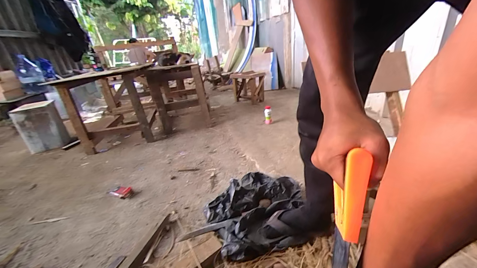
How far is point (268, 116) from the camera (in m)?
1.636
